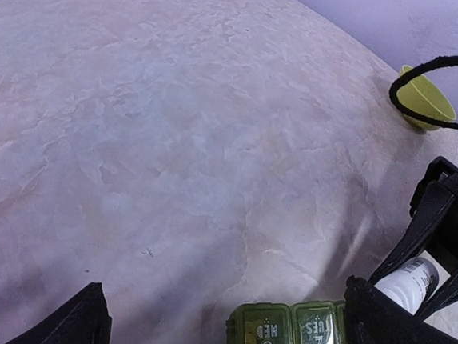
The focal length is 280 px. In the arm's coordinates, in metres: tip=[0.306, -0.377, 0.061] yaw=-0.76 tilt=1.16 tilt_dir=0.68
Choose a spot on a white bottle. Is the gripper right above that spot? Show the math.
White bottle: at (414, 281)
Where the gripper would land: (197, 317)
Error right in the image: about 0.112 m
Error up in the image: about 0.003 m
Image right, in the arm's axes = (cos(yaw), sin(yaw)) = (cos(-0.76), sin(-0.76)) = (0.725, -0.689)
Image up, in the arm's axes = (-sin(yaw), cos(yaw)) = (0.689, 0.725)
Move = error right * image right + error up * image up = 0.112 * (0.725, -0.689) + 0.003 * (0.689, 0.725) = (0.083, -0.075) m
New position = tip + move = (0.306, -0.377) + (0.083, -0.075) = (0.389, -0.452) m
Length of the move = sqrt(0.083^2 + (-0.075)^2) = 0.112 m
Lined up (within 0.02 m)? 0.112 >= 0.02, so no
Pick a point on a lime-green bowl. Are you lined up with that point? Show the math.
Lime-green bowl: at (419, 95)
Where the gripper would land: (197, 317)
Error right in the image: about 0.271 m
Error up in the image: about 0.233 m
Image right, in the arm's axes = (cos(yaw), sin(yaw)) = (cos(-0.76), sin(-0.76)) = (0.725, -0.689)
Image up, in the arm's axes = (-sin(yaw), cos(yaw)) = (0.689, 0.725)
Move = error right * image right + error up * image up = 0.271 * (0.725, -0.689) + 0.233 * (0.689, 0.725) = (0.357, -0.018) m
New position = tip + move = (0.306, -0.377) + (0.357, -0.018) = (0.663, -0.395) m
Length of the move = sqrt(0.357^2 + (-0.018)^2) = 0.357 m
Lined up (within 0.02 m)? 0.357 >= 0.02, so no
